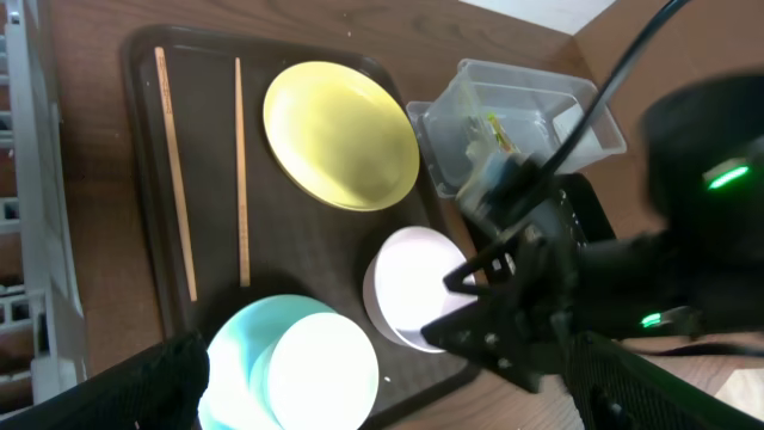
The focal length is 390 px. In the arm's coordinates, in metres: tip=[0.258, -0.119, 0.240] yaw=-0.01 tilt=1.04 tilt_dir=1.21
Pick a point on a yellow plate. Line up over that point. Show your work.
Yellow plate: pixel (338, 126)
Spot straight below the gripper: (220, 393)
Offset right in the picture: about 0.077 m
Offset up in the picture: about 0.280 m
Picture right, in the arm's axes = (cos(yaw), sin(yaw)) = (cos(-0.01), sin(-0.01)) = (1.000, -0.010)
Picture up, in the arm's axes = (-sin(yaw), cos(yaw)) = (0.010, 1.000)
Move = offset right * picture right + offset up * picture up = 0.077 * (1.000, -0.010) + 0.280 * (0.010, 1.000) = (0.080, 0.279) m
Target = tip + move = (0.258, -0.119) + (0.080, 0.279) = (0.338, 0.160) m
Distance to move = sqrt(0.080^2 + 0.279^2) = 0.290 m
Already lined up (within 0.02 m)? 0.290 >= 0.02, so no
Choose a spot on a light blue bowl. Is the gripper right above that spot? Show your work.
Light blue bowl: pixel (232, 404)
Spot straight below the gripper: (220, 393)
Offset right in the picture: about 0.009 m
Offset up in the picture: about -0.007 m
Picture right, in the arm's axes = (cos(yaw), sin(yaw)) = (cos(-0.01), sin(-0.01)) = (1.000, -0.010)
Picture up, in the arm's axes = (-sin(yaw), cos(yaw)) = (0.010, 1.000)
Move = offset right * picture right + offset up * picture up = 0.009 * (1.000, -0.010) + (-0.007) * (0.010, 1.000) = (0.009, -0.007) m
Target = tip + move = (0.258, -0.119) + (0.009, -0.007) = (0.267, -0.126) m
Distance to move = sqrt(0.009^2 + (-0.007)^2) = 0.011 m
Lined up (within 0.02 m)? 0.011 < 0.02, so yes
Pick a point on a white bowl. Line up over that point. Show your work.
White bowl: pixel (410, 299)
Spot straight below the gripper: (220, 393)
Offset right in the picture: about 0.173 m
Offset up in the picture: about 0.097 m
Picture right, in the arm's axes = (cos(yaw), sin(yaw)) = (cos(-0.01), sin(-0.01)) = (1.000, -0.010)
Picture up, in the arm's axes = (-sin(yaw), cos(yaw)) = (0.010, 1.000)
Move = offset right * picture right + offset up * picture up = 0.173 * (1.000, -0.010) + 0.097 * (0.010, 1.000) = (0.174, 0.095) m
Target = tip + move = (0.258, -0.119) + (0.174, 0.095) = (0.432, -0.024) m
Distance to move = sqrt(0.174^2 + 0.095^2) = 0.198 m
Already lined up (within 0.02 m)? 0.198 >= 0.02, so no
